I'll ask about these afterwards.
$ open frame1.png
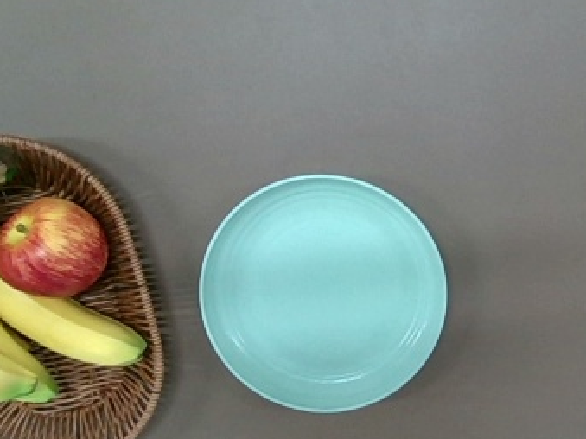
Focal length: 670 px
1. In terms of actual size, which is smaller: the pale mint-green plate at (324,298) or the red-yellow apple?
red-yellow apple
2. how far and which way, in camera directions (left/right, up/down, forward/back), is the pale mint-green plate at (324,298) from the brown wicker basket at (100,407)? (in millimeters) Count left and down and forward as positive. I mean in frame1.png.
-192, -94, -11
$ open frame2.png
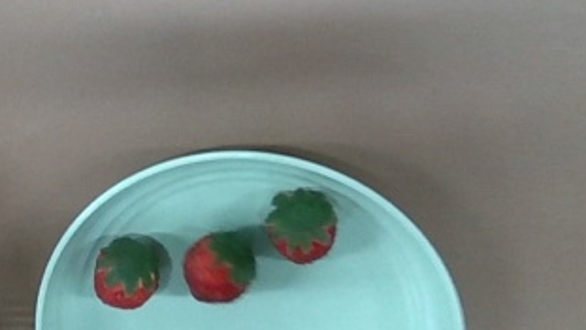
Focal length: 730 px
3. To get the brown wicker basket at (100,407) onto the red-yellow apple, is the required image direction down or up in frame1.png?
up
